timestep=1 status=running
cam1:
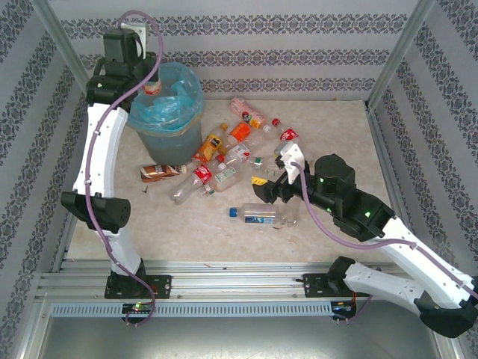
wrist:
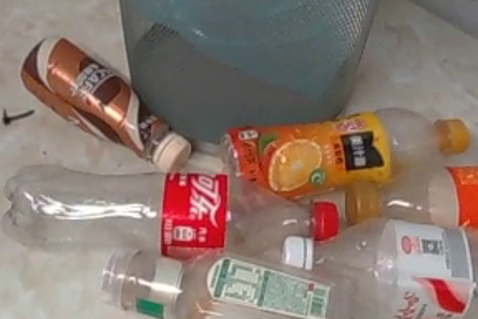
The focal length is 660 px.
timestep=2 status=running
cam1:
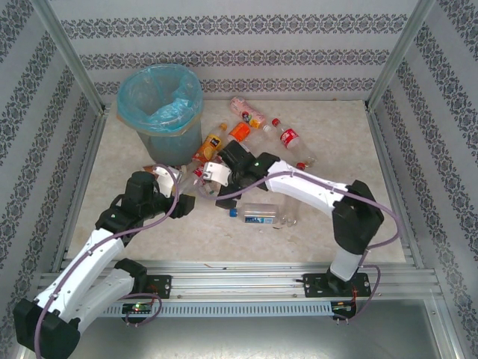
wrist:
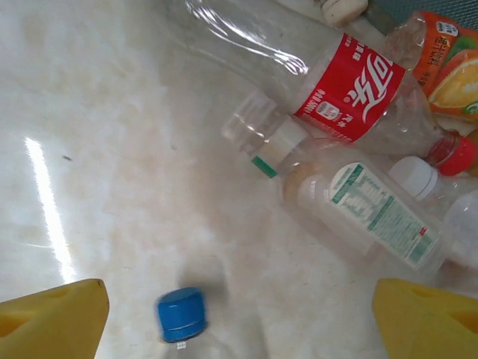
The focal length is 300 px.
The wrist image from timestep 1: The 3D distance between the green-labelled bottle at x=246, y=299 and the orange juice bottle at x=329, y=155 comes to 145 millimeters.
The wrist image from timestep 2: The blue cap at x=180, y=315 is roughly 27 millimeters across.
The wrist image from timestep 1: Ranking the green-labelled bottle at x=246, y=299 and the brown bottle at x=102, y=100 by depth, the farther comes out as the brown bottle.
